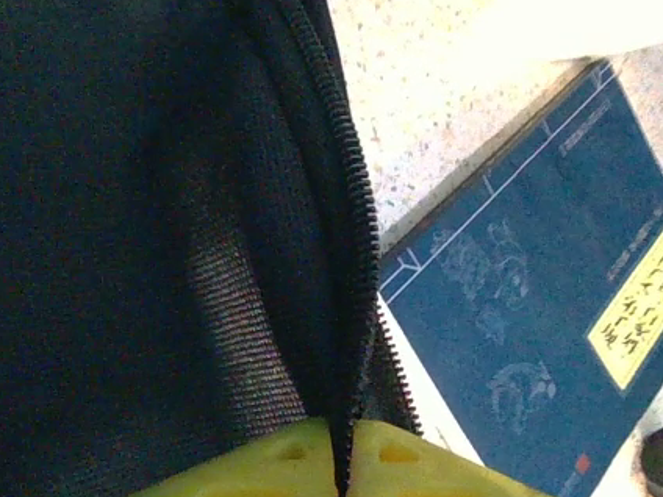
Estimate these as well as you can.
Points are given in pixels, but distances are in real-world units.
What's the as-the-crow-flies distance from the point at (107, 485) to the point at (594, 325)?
The point at (107, 485) and the point at (594, 325) sit about 20.7 cm from each other.
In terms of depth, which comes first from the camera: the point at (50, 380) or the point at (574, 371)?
Weighing the point at (50, 380) against the point at (574, 371) for camera distance, the nearer is the point at (50, 380).
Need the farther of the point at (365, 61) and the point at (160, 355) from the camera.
Of the point at (365, 61) and the point at (160, 355), the one with the larger depth is the point at (365, 61).
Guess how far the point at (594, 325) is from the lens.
The point at (594, 325) appears at a camera distance of 26.1 cm.
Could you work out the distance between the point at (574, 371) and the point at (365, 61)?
Taking depth into account, the point at (574, 371) and the point at (365, 61) are 15.1 cm apart.
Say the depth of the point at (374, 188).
From the viewpoint of this photo, the point at (374, 188) is 21.3 cm away.
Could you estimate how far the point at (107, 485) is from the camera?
The camera's distance to the point at (107, 485) comes out to 13.5 cm.
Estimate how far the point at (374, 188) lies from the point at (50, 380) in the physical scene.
As the crow flies, the point at (50, 380) to the point at (374, 188) is 12.1 cm.
